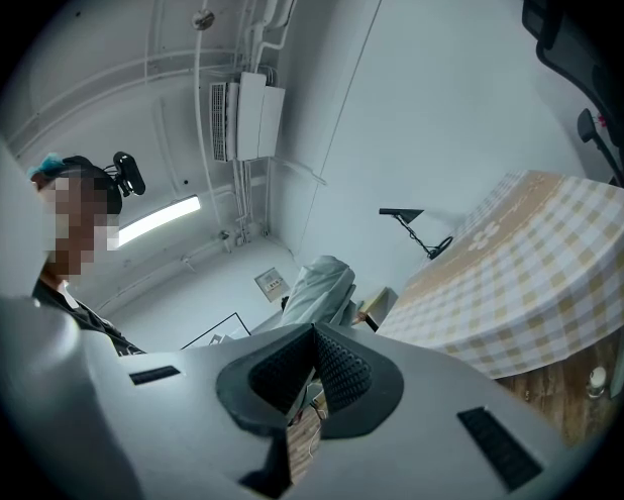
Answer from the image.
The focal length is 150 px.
the umbrella at x=317, y=286 depth estimate ... 0.18 m.
camera range to the point at x=436, y=247 ... 0.81 m.
the point at x=225, y=269 depth value ... 2.47 m.
sensor-to-point at x=270, y=198 distance ... 2.46 m.
estimated 3D distance, the umbrella at x=317, y=286 to the point at x=281, y=213 ... 2.51 m.
